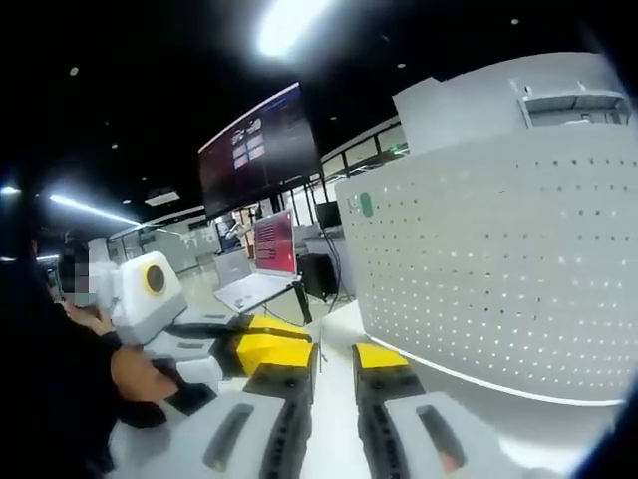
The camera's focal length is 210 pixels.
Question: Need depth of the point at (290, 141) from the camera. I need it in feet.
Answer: 1.9 ft.

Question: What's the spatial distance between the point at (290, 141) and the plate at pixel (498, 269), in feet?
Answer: approx 2.0 ft

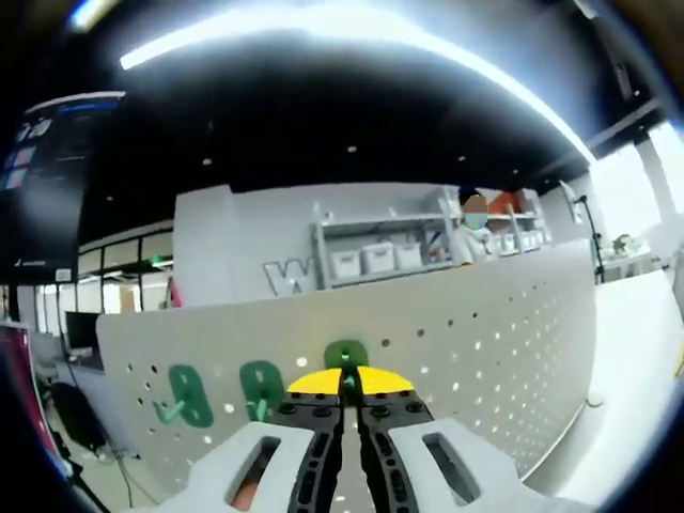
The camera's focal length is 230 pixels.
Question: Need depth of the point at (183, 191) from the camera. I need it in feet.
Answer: 7.5 ft.

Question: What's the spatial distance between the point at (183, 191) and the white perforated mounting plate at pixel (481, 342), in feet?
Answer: approx 10.5 ft

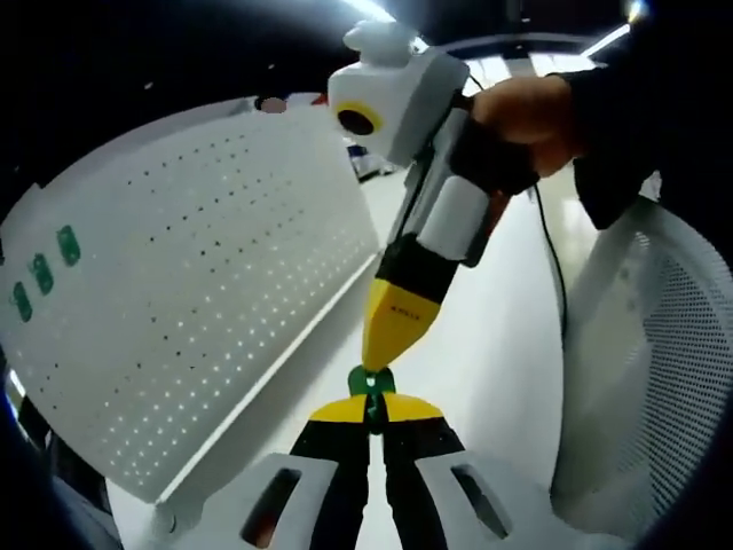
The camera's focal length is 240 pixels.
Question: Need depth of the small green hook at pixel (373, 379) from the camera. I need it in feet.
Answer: 0.4 ft.

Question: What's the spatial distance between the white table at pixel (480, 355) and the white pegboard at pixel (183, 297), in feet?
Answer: approx 1.2 ft

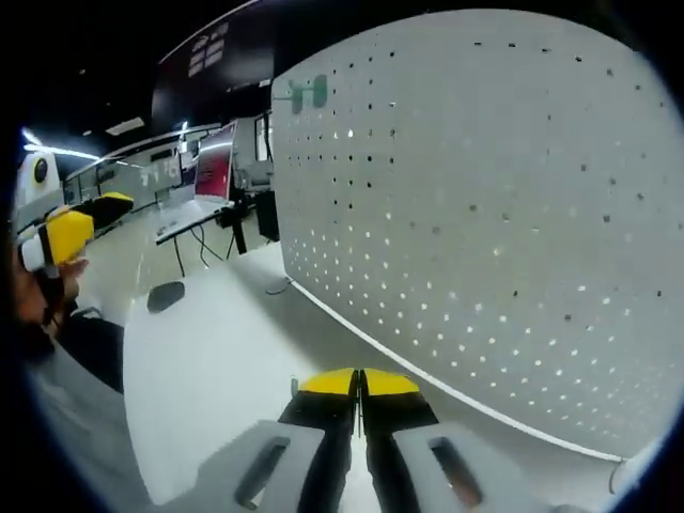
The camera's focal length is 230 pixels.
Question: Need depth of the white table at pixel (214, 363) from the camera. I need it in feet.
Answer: 0.8 ft.

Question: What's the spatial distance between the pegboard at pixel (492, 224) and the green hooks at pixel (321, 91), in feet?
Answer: approx 0.8 ft

